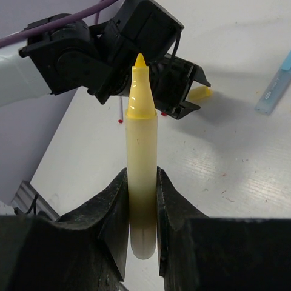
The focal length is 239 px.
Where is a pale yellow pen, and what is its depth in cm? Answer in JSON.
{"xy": [142, 139], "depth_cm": 10.3}
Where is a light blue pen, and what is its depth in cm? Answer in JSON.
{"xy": [281, 80], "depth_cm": 37.0}
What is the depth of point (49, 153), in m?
0.763
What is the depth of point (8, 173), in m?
0.759
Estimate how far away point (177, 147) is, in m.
0.461
